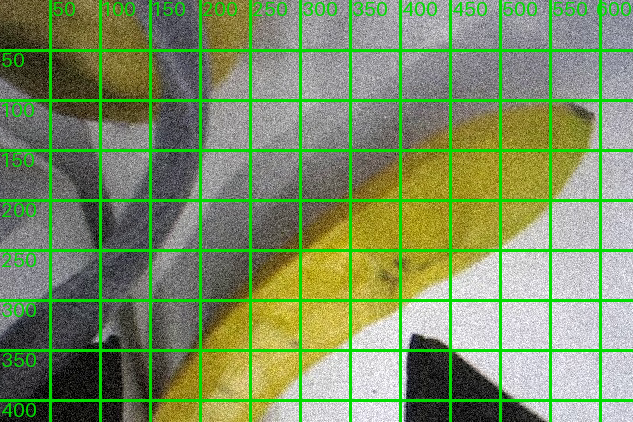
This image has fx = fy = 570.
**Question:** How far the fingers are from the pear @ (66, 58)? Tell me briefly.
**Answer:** That's about 3.1 in.

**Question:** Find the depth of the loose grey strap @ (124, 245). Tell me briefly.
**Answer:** That's 4.1 in.

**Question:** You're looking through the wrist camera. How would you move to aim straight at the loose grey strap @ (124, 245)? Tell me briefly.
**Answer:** Shift 1.0 in to the left and 1.3 in up.

